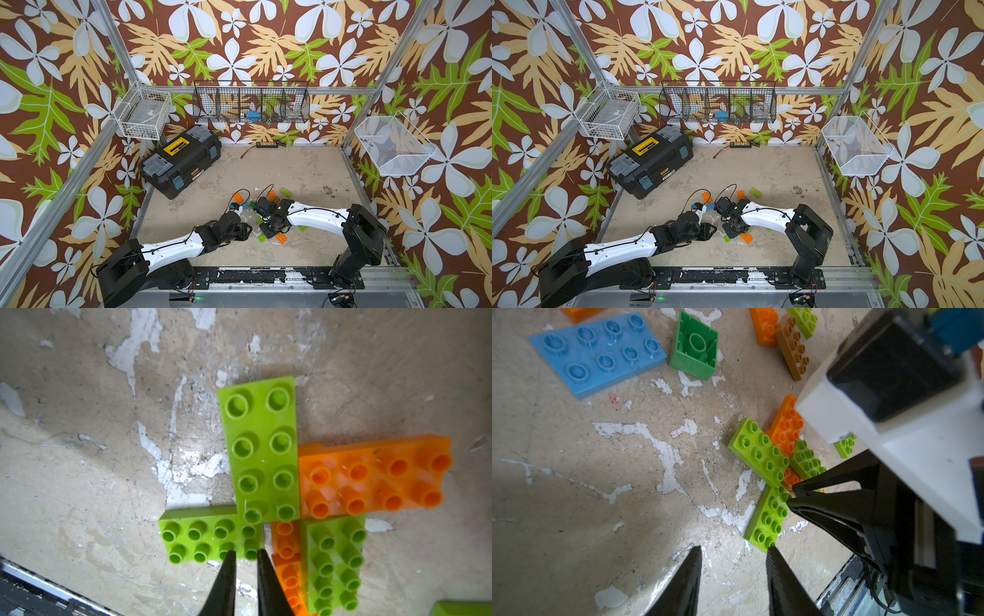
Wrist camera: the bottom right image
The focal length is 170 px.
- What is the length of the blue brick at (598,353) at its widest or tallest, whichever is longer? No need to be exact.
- 6 cm
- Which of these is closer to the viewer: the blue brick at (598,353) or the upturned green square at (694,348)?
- the blue brick
